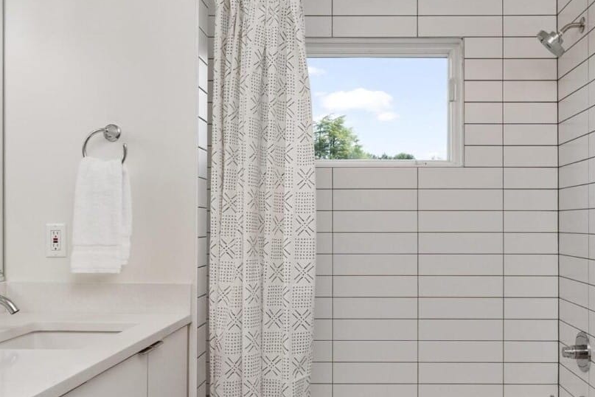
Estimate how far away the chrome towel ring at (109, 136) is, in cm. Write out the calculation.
Edge pixels: (81, 149), (127, 149)
Real size ≈ 14.9 cm
Size in the image = 127 − 81 = 46 px
Focal length ≈ 660 px
Depth = focal length × real size / size in the image = 660 × 14.9 / 46 = 213.8 cm
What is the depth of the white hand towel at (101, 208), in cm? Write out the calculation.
Edge pixels: (105, 159), (99, 274)
Real size ≈ 36.3 cm
Size in the image = √((105 − 99)² + (274 − 159)²) = 115 px
Depth = focal length × real size / size in the image = 660 × 36.3 / 115 = 208.3 cm
